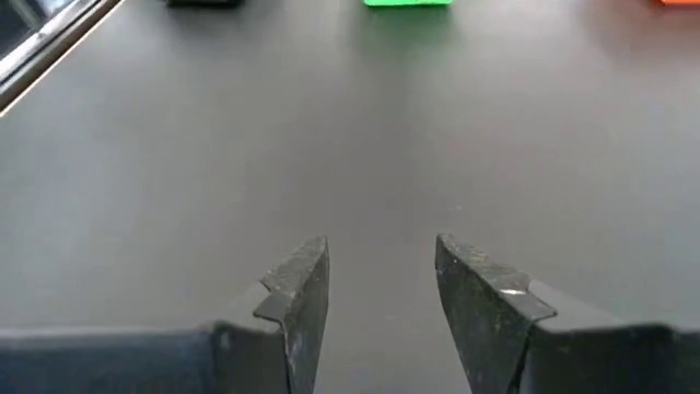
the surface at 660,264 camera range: 176 mm.
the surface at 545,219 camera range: 194 mm.
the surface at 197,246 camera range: 189 mm.
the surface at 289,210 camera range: 203 mm.
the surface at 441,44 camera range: 319 mm.
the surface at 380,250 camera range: 185 mm.
